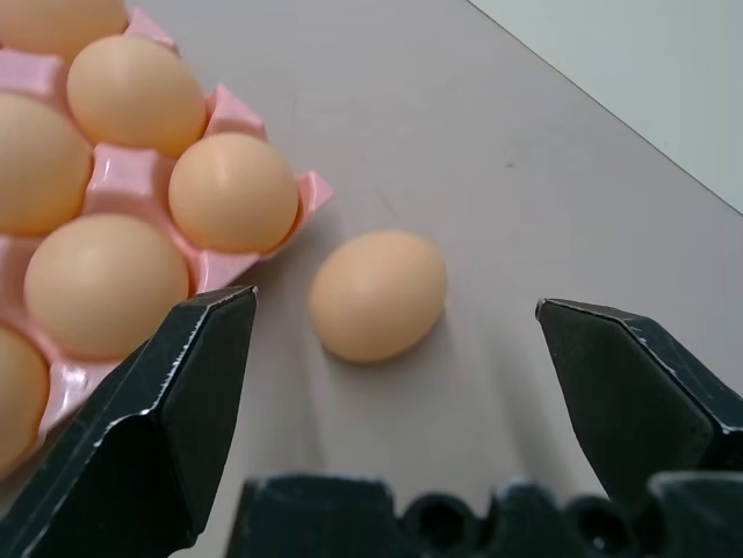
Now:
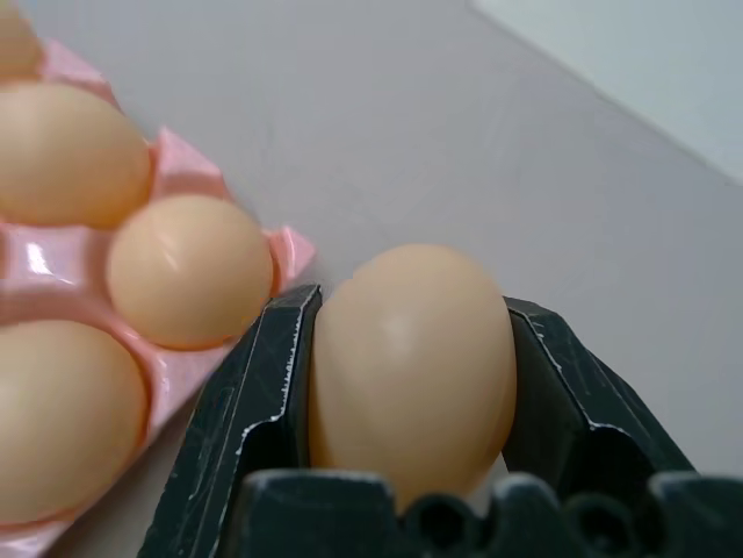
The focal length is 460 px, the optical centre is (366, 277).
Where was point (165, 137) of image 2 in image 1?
[220, 91]
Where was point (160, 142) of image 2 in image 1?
[216, 94]
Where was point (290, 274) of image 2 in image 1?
[311, 208]
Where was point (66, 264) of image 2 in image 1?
[137, 177]
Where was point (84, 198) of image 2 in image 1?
[154, 128]
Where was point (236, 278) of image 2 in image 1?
[269, 201]
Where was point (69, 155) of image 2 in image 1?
[147, 92]
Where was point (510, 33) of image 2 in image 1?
[527, 37]
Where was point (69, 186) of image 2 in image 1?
[144, 117]
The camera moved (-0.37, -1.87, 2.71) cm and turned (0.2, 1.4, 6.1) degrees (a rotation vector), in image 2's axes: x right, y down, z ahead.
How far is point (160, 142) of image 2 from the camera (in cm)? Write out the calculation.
Match in image 1: (216, 94)
Lens distortion: small
Without the rotation = (216, 94) rotated by (-0.2, -1.4, -6.1) degrees = (185, 112)
Parallax in y = 112 - 142 = -30 px
Pixels from centre = 112 - 277 = -165 px
Depth = (focal length × move down - pixels from centre × move ahead) / parallax = (460 × (-1.87) - (-165) × 2.71) / (-30) = (-860.2 - (-447.15)) / (-30) = -413.05 / (-30) = 13.8 cm
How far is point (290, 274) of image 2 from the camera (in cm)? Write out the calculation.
Match in image 1: (311, 208)
Lens distortion: small
Without the rotation = (311, 208) rotated by (-0.2, -1.4, -6.1) degrees = (293, 216)
Parallax in y = 216 - 274 = -58 px
Pixels from centre = 216 - 277 = -61 px
Depth = (focal length × move down - pixels from centre × move ahead) / parallax = (460 × (-1.87) - (-61) × 2.71) / (-58) = (-860.2 - (-165.31)) / (-58) = -694.89 / (-58) = 12.0 cm
